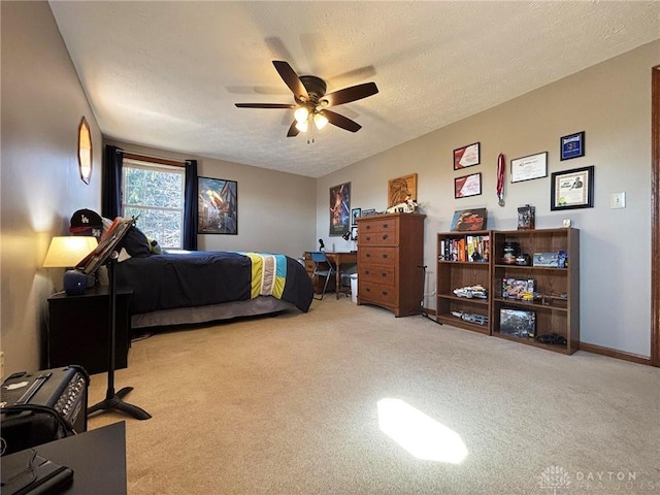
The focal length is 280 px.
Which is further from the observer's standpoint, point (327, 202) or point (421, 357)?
point (327, 202)

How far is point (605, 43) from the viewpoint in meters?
2.11

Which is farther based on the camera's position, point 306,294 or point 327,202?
point 327,202

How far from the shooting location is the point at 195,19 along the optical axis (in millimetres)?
1904

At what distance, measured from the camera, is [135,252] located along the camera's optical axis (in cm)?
272

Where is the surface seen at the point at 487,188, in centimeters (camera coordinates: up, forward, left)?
(66, 312, -175)

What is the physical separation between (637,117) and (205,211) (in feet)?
17.6

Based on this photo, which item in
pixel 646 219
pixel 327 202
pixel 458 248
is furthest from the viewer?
pixel 327 202

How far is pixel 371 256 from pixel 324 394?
2.41 meters

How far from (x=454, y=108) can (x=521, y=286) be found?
2.00 metres

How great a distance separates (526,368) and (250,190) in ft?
16.1

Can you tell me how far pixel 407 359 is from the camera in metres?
2.16

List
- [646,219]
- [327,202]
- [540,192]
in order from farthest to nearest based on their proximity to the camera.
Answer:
[327,202]
[540,192]
[646,219]

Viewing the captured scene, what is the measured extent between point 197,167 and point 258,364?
3989 millimetres

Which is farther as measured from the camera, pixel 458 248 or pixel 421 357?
pixel 458 248

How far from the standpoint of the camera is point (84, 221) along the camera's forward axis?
2176mm

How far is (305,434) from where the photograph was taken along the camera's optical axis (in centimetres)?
130

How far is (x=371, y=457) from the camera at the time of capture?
1165 mm

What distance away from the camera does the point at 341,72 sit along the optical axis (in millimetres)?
2430

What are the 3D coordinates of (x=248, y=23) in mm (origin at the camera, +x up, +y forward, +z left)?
(1541, 1928, 563)

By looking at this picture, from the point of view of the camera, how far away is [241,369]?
196 cm

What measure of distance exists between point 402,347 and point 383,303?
1.21 m

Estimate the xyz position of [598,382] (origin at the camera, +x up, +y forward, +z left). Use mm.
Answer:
(-863, 1800, -1723)
